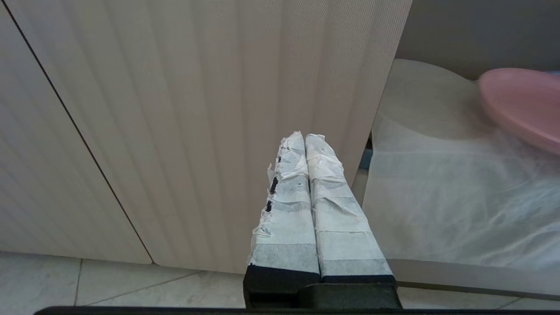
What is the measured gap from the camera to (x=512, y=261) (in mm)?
554

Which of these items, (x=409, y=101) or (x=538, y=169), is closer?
(x=538, y=169)

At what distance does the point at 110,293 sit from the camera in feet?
2.339

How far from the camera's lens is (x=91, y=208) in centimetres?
52.8

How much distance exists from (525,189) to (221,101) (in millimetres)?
458

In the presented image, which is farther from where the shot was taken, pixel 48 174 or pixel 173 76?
pixel 48 174

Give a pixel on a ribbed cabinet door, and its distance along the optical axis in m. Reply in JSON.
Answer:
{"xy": [197, 110], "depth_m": 0.359}

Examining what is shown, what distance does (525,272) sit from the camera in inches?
24.74

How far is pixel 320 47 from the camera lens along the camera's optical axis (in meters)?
0.296

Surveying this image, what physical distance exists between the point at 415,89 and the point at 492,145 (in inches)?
6.36

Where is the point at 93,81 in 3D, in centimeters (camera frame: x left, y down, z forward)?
(22.5, -9.4, 34.1)

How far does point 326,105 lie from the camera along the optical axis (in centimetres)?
34.4

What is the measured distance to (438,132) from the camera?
43.5 centimetres

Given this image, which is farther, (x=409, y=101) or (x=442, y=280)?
(x=442, y=280)

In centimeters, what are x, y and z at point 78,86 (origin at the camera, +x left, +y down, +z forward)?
(24.7, -9.0, 34.7)

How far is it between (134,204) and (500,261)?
0.705 metres

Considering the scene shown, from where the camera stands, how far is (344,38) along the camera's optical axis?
0.945ft

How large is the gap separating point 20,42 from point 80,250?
1.634 ft
